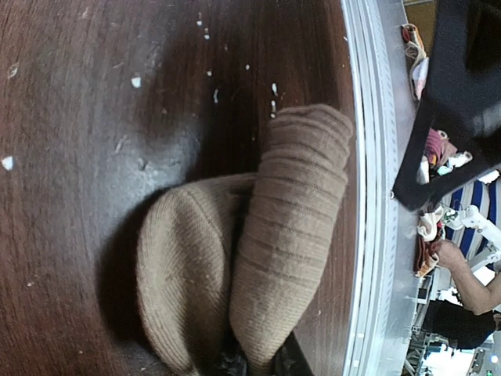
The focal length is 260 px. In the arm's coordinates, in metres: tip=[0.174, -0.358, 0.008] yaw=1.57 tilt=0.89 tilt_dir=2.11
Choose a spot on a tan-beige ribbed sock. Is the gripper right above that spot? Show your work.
Tan-beige ribbed sock: pixel (300, 186)
Where the gripper would land: (242, 324)
Offset right in the image ≈ -0.009 m, ignoring height (the point only appears right of the landing spot because of the viewpoint)
Offset up in the image ≈ 0.056 m
Image right, in the arm's axes = (cos(yaw), sin(yaw)) = (cos(1.57), sin(1.57)) = (0.001, 1.000)
Image up, in the arm's axes = (-sin(yaw), cos(yaw)) = (-1.000, 0.001)
Move = offset right × image right + offset up × image up = -0.009 × (0.001, 1.000) + 0.056 × (-1.000, 0.001) = (-0.056, -0.009) m
Target = tip + move = (0.174, -0.358) + (-0.056, -0.009) = (0.118, -0.367) m
Length of the move = √((-0.056)² + (-0.009)²) = 0.057 m
Lined up (within 0.02 m)? 0.057 ≥ 0.02, so no
